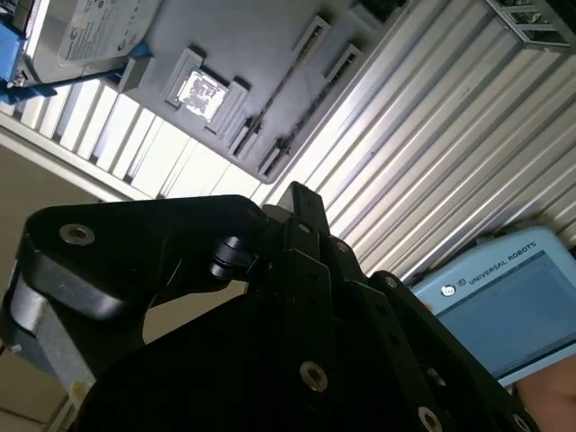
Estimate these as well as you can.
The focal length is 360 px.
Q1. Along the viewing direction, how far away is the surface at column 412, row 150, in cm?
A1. Depth: 36.5 cm.

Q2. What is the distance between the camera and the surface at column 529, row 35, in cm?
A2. It's about 29.6 cm away.

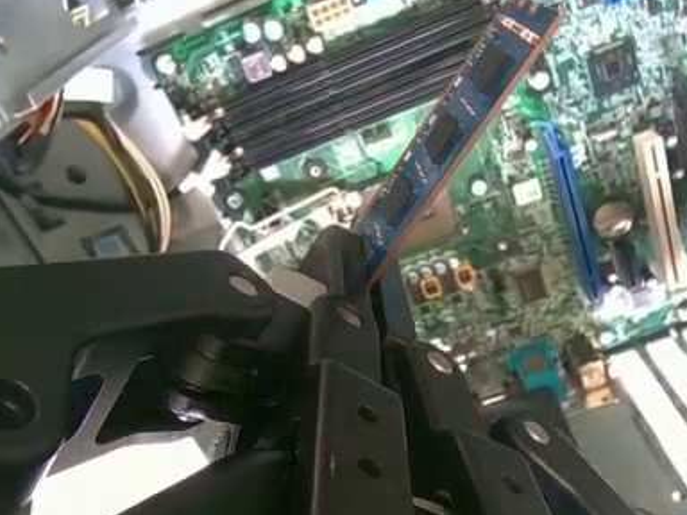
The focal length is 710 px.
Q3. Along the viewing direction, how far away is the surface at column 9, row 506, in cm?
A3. Depth: 6.7 cm.

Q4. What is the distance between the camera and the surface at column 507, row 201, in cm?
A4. It's about 36.2 cm away.

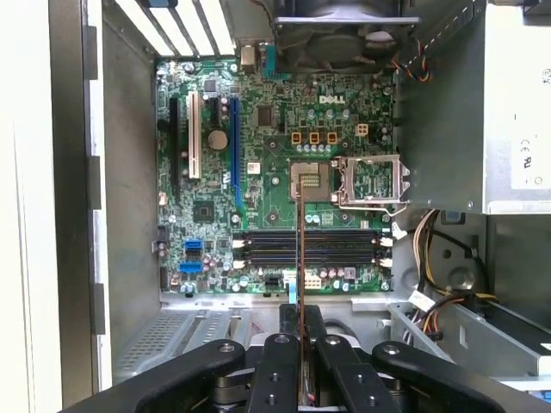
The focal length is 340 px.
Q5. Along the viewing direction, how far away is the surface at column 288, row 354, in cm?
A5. Depth: 10.4 cm.

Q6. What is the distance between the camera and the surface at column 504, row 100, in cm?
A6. It's about 21.0 cm away.

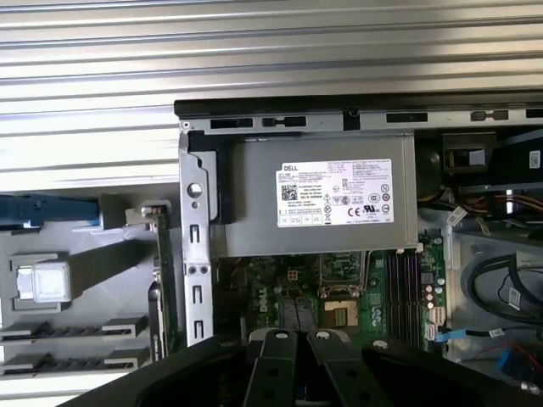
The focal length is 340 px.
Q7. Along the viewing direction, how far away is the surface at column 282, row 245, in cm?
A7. Depth: 22.4 cm.

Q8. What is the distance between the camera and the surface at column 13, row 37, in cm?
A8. It's about 37.4 cm away.

